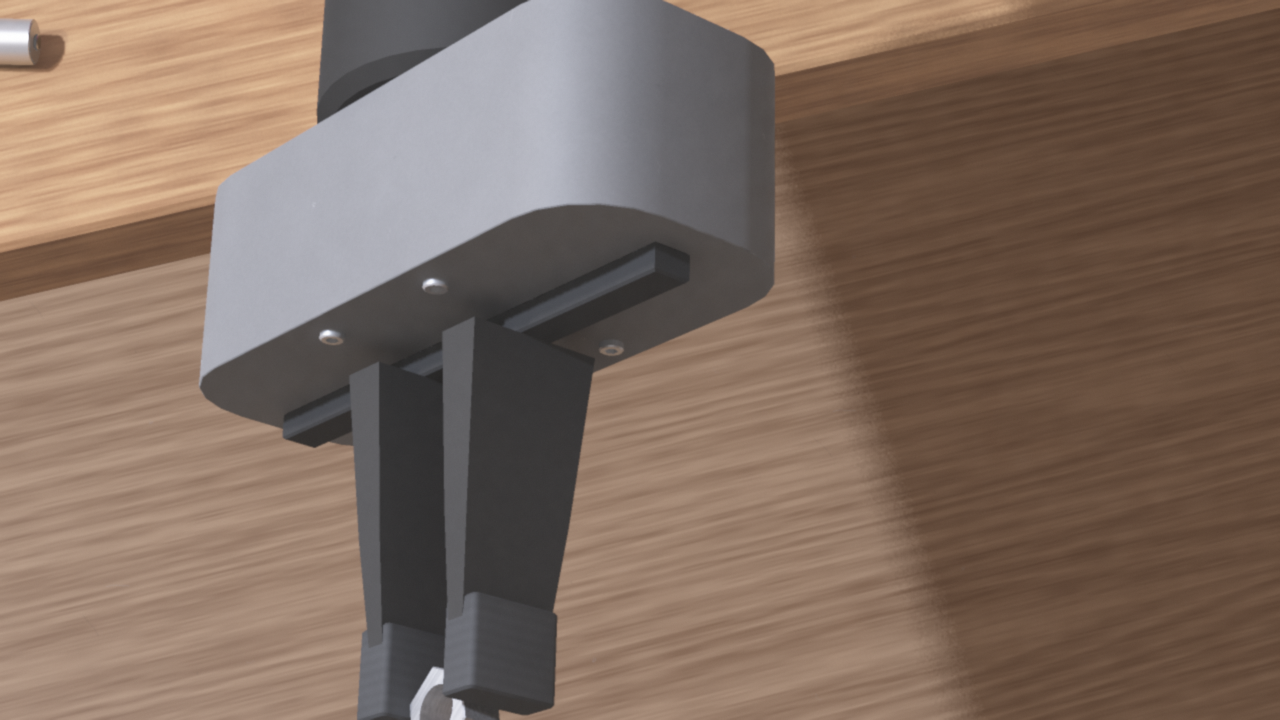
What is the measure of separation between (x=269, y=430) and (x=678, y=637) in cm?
30.2

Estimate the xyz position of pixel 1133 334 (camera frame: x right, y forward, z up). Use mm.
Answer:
(321, 1796, 17)

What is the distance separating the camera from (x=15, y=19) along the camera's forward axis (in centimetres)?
85.8

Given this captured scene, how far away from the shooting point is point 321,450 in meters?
1.77

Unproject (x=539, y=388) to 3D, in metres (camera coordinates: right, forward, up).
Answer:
(-0.019, 0.528, -0.005)

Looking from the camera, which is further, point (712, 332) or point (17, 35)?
point (712, 332)

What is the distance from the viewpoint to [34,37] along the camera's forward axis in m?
0.86

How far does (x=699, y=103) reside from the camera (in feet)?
1.67

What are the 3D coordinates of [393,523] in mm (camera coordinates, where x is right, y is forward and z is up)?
(-48, 534, -32)

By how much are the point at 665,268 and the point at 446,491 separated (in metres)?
0.06

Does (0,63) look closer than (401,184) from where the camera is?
No

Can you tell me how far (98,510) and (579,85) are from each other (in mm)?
1306

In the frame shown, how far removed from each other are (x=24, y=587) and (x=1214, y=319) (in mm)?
781

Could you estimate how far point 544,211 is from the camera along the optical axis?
49.2 cm

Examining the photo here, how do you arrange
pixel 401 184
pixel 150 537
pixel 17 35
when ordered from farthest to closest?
pixel 150 537
pixel 17 35
pixel 401 184

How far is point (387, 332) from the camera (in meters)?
0.54

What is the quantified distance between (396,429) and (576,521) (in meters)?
1.20

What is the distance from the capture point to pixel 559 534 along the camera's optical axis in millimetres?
524

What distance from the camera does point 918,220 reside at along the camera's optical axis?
6.050 ft

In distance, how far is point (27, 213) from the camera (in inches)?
32.98

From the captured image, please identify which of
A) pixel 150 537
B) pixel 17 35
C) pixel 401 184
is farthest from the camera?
pixel 150 537

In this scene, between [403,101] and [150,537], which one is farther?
[150,537]

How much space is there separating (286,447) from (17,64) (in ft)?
3.03
